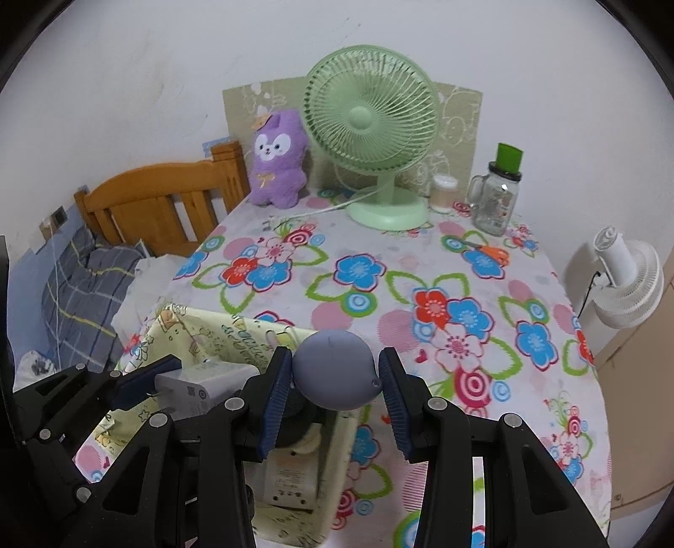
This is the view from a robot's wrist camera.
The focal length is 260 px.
What's the range from the camera to the spot at 266,202? Use centimeters.
=> 55.2 cm.
I want the depth gap: how far behind the spot at 267,374 is the spot at 294,478? Use centimeters.
=> 7.4 cm.
what is distance between the spot at 294,478 and the spot at 266,202
Use centimeters.
=> 53.2 cm.
Could you work out the distance between the spot at 355,314 and the spot at 435,242? Use centimeters.
=> 22.1 cm.
The spot at 435,242 or the spot at 354,441: which one is nearer the camera?
=> The spot at 354,441.
